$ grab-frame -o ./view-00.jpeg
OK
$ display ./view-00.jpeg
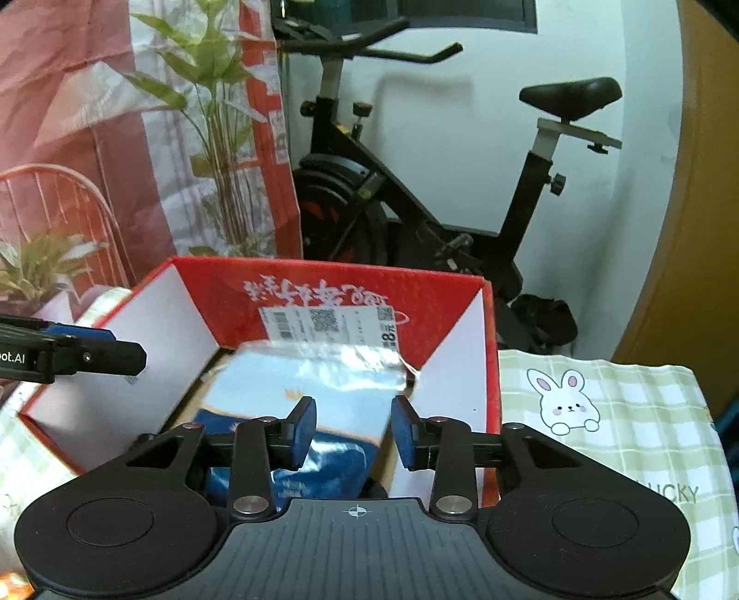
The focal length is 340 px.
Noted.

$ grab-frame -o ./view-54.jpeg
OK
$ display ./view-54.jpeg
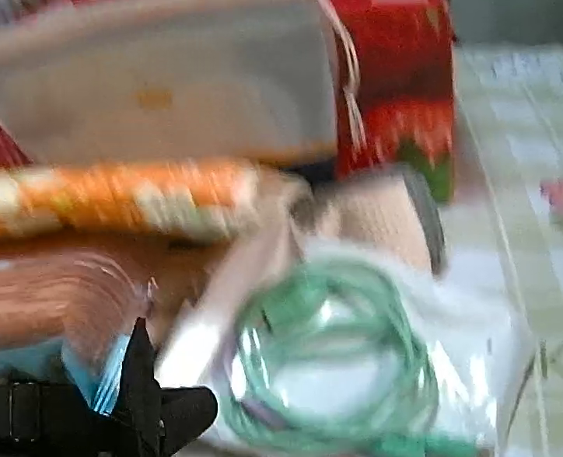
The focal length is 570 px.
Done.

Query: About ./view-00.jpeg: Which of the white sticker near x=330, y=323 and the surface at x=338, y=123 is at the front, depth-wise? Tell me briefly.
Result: It looks like the white sticker near x=330, y=323 is nearer.
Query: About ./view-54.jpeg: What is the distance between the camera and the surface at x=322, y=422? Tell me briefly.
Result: 21.4 centimetres from the camera.
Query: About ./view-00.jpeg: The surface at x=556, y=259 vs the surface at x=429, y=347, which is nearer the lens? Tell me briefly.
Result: The surface at x=429, y=347, it seems.
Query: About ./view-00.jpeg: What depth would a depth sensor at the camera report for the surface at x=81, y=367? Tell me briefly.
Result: Close to 13.5 centimetres.
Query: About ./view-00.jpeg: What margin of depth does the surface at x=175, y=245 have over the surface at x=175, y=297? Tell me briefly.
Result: The surface at x=175, y=245 is farther by 34.0 centimetres.
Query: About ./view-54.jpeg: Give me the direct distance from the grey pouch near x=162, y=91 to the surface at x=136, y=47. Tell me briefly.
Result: Around 2.7 centimetres, point to point.
